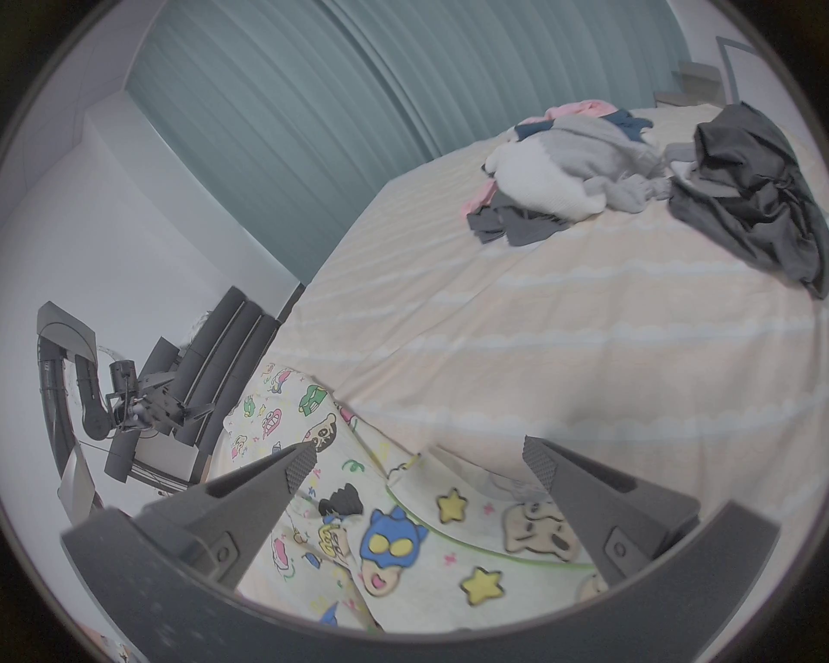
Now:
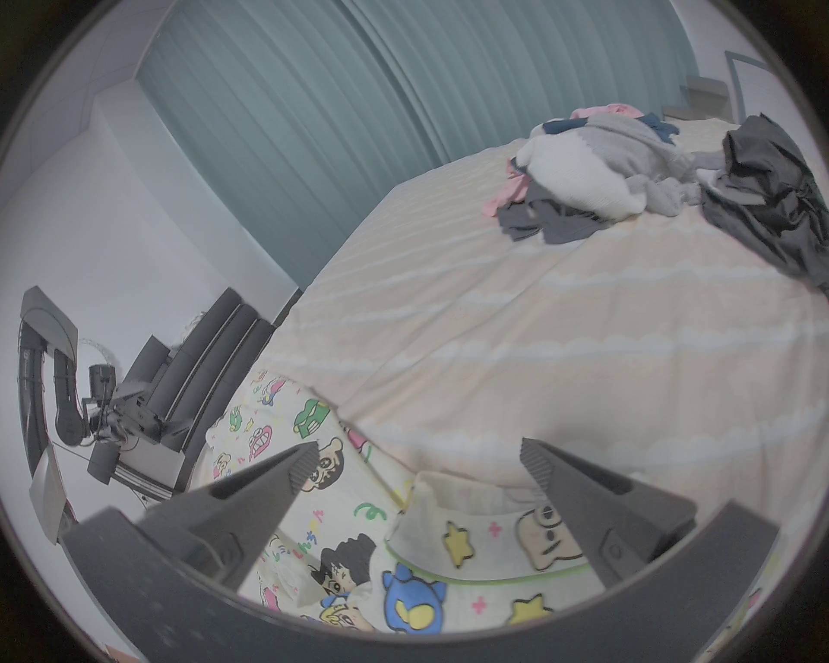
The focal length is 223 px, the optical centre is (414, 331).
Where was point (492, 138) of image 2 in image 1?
[481, 130]
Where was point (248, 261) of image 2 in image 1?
[248, 259]
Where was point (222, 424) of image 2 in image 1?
[237, 411]
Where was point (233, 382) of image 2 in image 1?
[240, 377]
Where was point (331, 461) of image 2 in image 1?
[327, 431]
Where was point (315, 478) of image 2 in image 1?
[315, 443]
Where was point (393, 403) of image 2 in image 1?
[375, 386]
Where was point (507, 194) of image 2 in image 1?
[480, 197]
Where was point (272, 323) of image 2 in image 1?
[276, 317]
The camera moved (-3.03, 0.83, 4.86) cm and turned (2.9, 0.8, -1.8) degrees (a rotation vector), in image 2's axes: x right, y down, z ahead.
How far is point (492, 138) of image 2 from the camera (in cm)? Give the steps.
In image 1: (481, 130)
Lens distortion: too large to triangulate
Depth by eye ≈ 89.6 cm
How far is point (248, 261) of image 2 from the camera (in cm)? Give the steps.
In image 1: (248, 259)
Lens distortion: too large to triangulate
Depth by eye ≈ 153.5 cm
